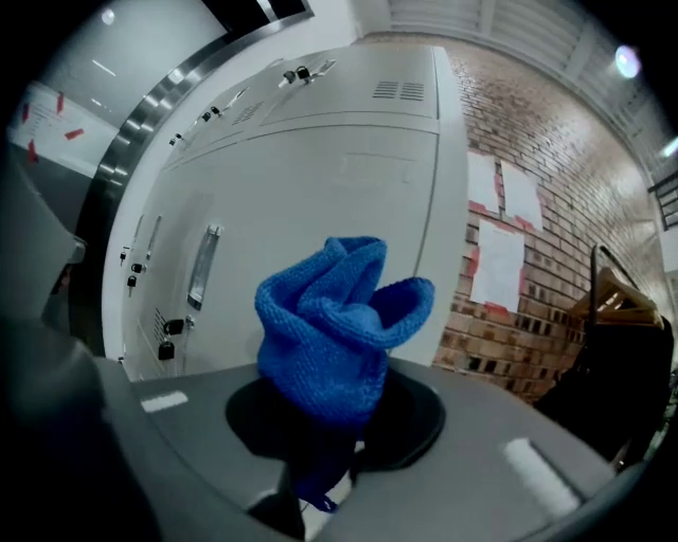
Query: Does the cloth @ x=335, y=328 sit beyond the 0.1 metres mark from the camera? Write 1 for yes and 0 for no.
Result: 0
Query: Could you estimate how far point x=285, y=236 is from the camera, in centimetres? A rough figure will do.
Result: approx. 14 centimetres
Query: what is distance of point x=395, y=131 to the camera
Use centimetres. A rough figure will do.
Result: approx. 13 centimetres
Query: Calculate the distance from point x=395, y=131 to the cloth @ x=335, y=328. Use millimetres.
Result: approx. 194 millimetres
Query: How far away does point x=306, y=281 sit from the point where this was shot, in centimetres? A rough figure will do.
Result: approx. 8 centimetres
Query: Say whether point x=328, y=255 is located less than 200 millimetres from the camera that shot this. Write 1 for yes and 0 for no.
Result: 1
